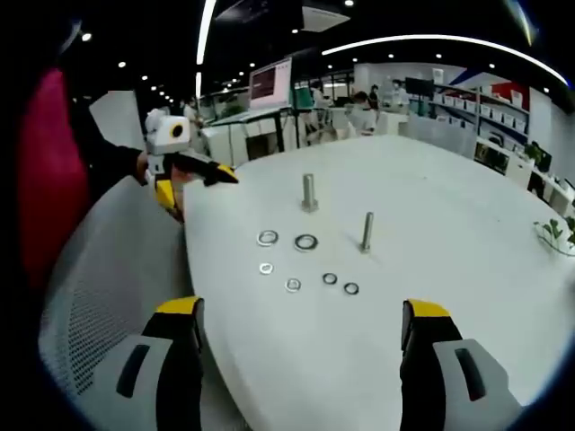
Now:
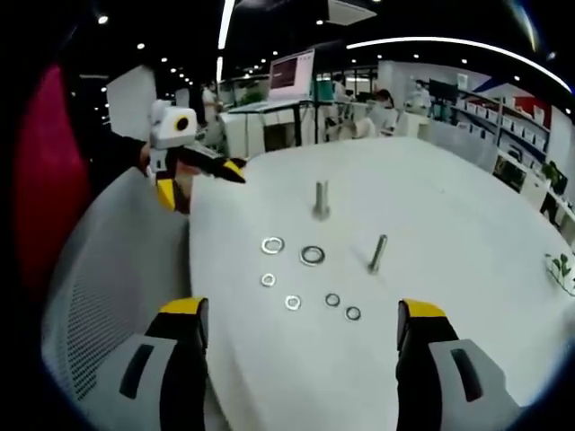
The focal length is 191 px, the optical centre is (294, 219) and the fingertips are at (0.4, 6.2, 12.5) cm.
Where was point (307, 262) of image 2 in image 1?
[301, 249]
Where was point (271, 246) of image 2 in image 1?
[266, 239]
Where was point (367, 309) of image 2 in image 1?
[364, 284]
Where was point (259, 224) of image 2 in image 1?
[252, 221]
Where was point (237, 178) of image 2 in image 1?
[230, 179]
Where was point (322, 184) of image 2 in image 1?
[309, 178]
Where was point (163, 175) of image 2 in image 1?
[162, 177]
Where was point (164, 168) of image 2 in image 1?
[162, 171]
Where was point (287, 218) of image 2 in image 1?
[278, 214]
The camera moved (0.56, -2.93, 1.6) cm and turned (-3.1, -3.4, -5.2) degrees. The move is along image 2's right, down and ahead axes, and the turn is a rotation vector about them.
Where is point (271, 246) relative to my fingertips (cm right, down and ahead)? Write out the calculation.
Same point in image 1: (266, 239)
Lens distortion: small
Corrected for the turn = (266, 239) rotated by (3.1, 3.4, 5.2) degrees = (276, 226)
Shift in y = 226 - 246 = -20 px
Pixels from centre = 226 - 219 = 7 px
Depth = (focal length × move down - pixels from centre × move ahead) / shift = (191 × (-2.93) - 7 × 1.6) / (-20) = (-559.63 - 11.2) / (-20) = -570.83 / (-20) = 28.5 cm
Right of the camera = (x - centre x) × depth / focal length = (271 - 294) × 28.5 / 191 = -3.4 cm
Down from the camera = (y - centre y) × depth / focal length = (246 - 219) × 28.5 / 191 = 4.0 cm
Offset = (right, down, depth) - fingertips = (-3.4, 4.0, 28.5) - (0.4, 6.2, 12.5) = (-3.8, -2.2, 16.0) cm
Between the fingers? no
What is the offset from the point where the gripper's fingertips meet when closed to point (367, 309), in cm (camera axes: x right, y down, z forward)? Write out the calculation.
Same point in image 1: (364, 284)
Lens distortion: too large to triangulate
Depth by eye ≈ 19.1 cm
Right of the camera ≈ 8.4 cm
Down from the camera ≈ 10.3 cm
Offset = (right, down, depth) - fingertips = (8.4, 10.3, 19.1) - (0.4, 6.2, 12.5) = (8.0, 4.1, 6.6) cm
Between the fingers? no
